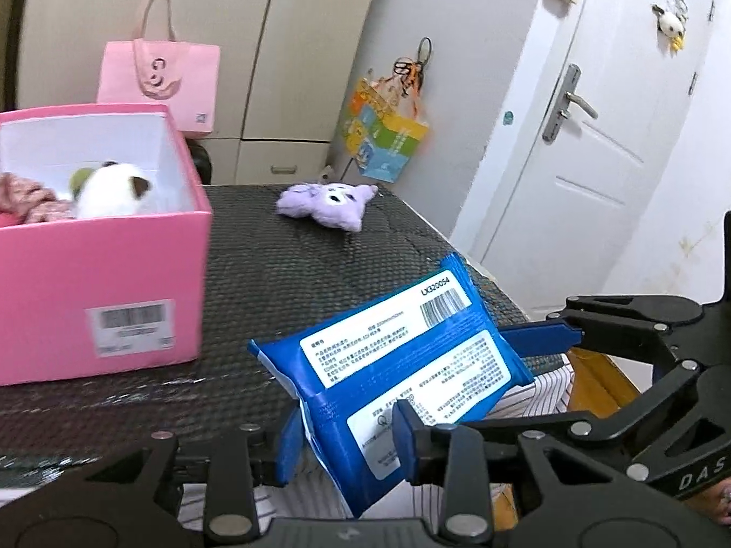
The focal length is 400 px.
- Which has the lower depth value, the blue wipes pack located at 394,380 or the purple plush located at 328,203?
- The blue wipes pack
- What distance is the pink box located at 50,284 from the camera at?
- 16.3 cm
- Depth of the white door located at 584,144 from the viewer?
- 91.0 cm
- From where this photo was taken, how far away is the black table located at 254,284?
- 34.1 cm
